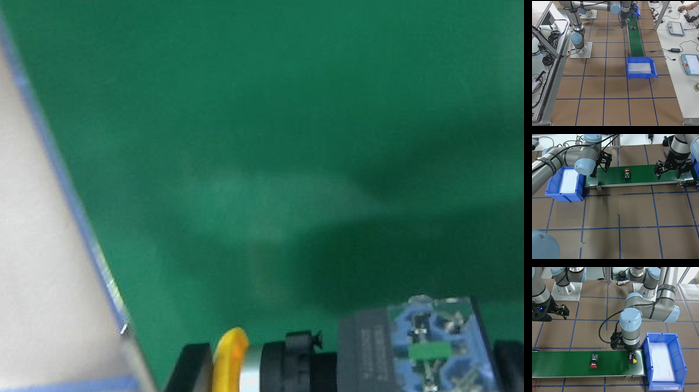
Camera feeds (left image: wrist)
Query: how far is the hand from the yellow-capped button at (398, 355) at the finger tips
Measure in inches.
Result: Straight-line range from the fingertips to the yellow-capped button at (398, 355): 0.9 inches.
